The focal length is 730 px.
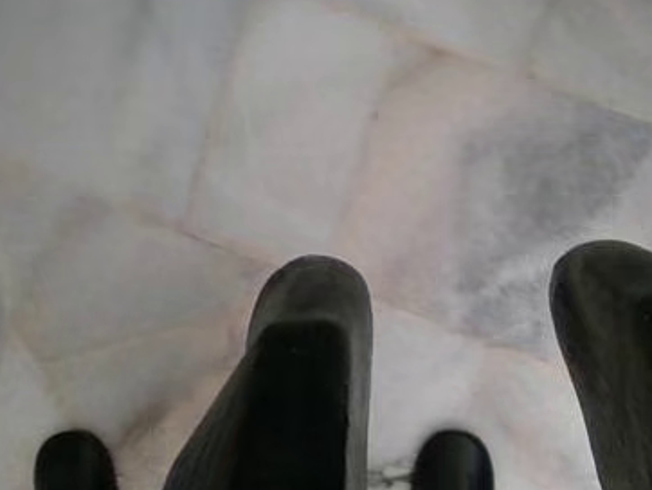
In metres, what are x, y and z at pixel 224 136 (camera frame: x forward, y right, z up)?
(0.707, -0.095, 0.102)

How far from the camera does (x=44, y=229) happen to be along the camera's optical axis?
70.7 cm

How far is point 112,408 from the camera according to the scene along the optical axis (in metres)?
0.67

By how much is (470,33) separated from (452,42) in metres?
0.02

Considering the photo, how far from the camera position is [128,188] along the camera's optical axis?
706mm

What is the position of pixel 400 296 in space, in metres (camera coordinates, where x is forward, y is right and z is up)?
(0.660, 0.069, -0.047)

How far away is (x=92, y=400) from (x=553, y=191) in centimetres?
46.2

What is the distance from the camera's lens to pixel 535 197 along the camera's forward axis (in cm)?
66.3

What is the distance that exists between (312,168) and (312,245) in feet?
0.24

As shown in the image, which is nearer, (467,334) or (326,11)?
(467,334)

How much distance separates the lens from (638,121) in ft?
2.18

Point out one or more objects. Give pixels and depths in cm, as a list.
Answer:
- floor (400, 65): 70.2 cm

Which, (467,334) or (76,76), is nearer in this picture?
(467,334)

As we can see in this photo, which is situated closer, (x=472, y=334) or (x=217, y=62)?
(x=472, y=334)

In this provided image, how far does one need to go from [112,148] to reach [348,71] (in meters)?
0.24

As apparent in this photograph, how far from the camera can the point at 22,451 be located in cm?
67.1

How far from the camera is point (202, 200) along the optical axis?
69.6cm

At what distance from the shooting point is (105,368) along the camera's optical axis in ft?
2.22
